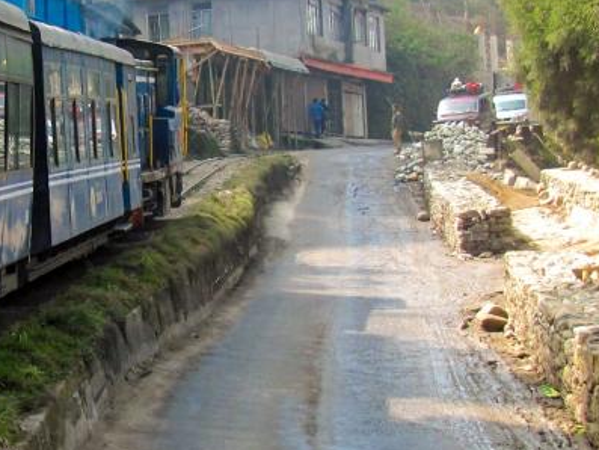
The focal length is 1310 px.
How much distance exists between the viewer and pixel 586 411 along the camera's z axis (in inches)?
491

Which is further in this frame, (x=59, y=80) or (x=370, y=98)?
(x=370, y=98)

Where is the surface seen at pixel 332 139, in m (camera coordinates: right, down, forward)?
(1.17, -3.06, 47.30)

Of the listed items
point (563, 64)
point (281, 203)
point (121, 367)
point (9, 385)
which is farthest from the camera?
point (281, 203)

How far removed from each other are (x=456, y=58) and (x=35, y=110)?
47184 mm

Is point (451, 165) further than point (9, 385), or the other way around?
point (451, 165)

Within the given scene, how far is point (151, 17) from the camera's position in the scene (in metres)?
47.5

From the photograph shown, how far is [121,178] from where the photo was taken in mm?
18816

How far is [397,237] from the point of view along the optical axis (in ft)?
86.0

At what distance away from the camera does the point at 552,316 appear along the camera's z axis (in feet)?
47.7

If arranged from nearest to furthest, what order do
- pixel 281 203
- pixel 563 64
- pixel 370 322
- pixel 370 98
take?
pixel 370 322
pixel 563 64
pixel 281 203
pixel 370 98

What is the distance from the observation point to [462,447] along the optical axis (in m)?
11.8

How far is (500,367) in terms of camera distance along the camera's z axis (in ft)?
51.1

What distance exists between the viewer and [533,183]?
31.8 metres

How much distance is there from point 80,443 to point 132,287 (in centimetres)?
441

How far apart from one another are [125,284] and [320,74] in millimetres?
34221

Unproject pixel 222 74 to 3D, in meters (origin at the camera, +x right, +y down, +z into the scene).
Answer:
(-2.36, -4.62, 40.24)

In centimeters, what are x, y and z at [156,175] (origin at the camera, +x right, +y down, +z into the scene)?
(-252, -86, 2299)

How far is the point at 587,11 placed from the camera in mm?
21246

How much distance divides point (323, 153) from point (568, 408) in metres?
27.4

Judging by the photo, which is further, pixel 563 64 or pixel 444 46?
pixel 444 46

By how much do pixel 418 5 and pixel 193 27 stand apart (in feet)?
87.5

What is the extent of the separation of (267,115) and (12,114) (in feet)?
105
